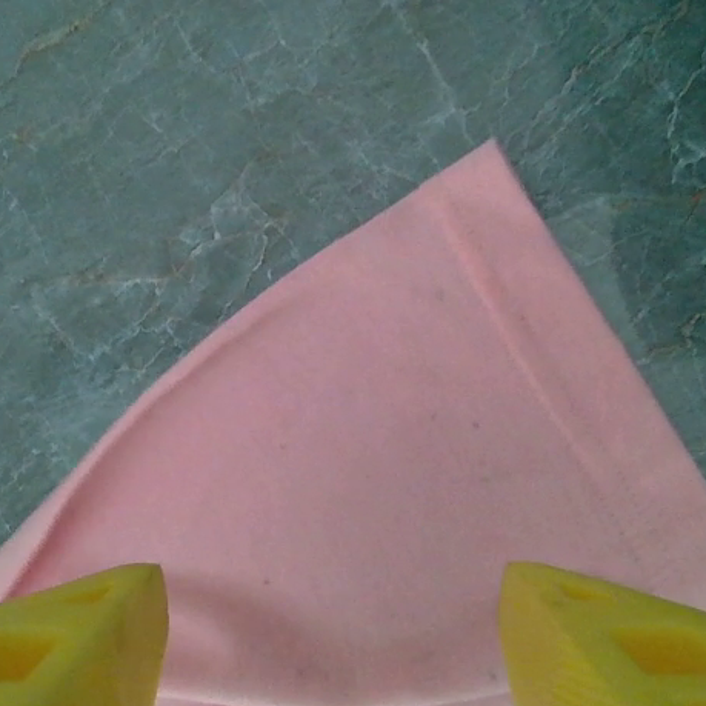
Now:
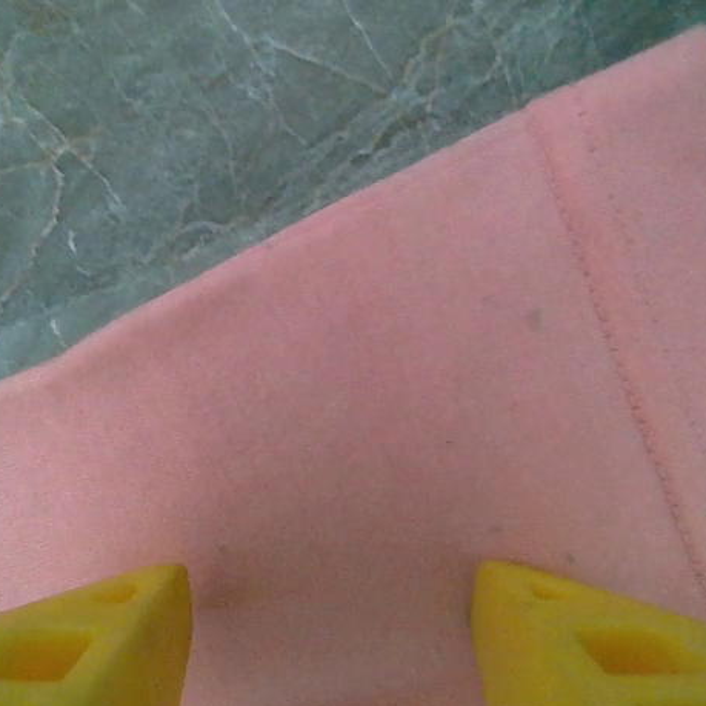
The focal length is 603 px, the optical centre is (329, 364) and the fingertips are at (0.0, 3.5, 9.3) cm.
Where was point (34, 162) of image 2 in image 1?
[252, 231]
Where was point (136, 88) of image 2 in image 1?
[311, 192]
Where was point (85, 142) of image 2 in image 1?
[281, 220]
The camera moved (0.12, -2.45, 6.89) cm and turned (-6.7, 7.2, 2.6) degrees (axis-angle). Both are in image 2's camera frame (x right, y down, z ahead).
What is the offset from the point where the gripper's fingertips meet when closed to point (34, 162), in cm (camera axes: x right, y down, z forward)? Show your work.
Match in image 1: (252, 231)
Lens distortion: small
Corrected for the turn = (252, 231) rotated by (6.7, -7.2, -2.6) degrees = (161, 156)
Disparity in x = 161 − 34 = 127 px
Pixels from centre = 161 − 329 = -168 px
Depth = (focal length × move right − pixels from centre × move ahead) / disparity = (603 × 0.12 − (-168) × 6.89) / 127 = (72.36 − (-1157.52)) / 127 = 1229.88 / 127 = 9.7 cm
Right of the camera = (x − centre x) × depth / focal length = (34 − 329) × 9.7 / 603 = -4.7 cm
Down from the camera = (y − centre y) × depth / focal length = (162 − 364) × 9.7 / 603 = -3.2 cm
Offset = (right, down, depth) − fingertips = (-4.7, -3.2, 9.7) − (0.0, 3.5, 9.3) = (-4.7, -6.7, 0.4) cm
Between the fingers? no
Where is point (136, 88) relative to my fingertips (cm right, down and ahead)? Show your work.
Match in image 1: (311, 192)
Lens distortion: small
Corrected for the turn = (311, 192) rotated by (6.7, -7.2, -2.6) degrees = (222, 113)
Disparity in x = 222 − 136 = 86 px
Pixels from centre = 222 − 329 = -107 px
Depth = (focal length × move right − pixels from centre × move ahead) / disparity = (603 × 0.12 − (-107) × 6.89) / 86 = (72.36 − (-737.23)) / 86 = 809.59 / 86 = 9.4 cm
Right of the camera = (x − centre x) × depth / focal length = (136 − 329) × 9.4 / 603 = -3.0 cm
Down from the camera = (y − centre y) × depth / focal length = (88 − 364) × 9.4 / 603 = -4.3 cm
Offset = (right, down, depth) − fingertips = (-3.0, -4.3, 9.4) − (0.0, 3.5, 9.3) = (-3.0, -7.8, 0.1) cm
Between the fingers? no
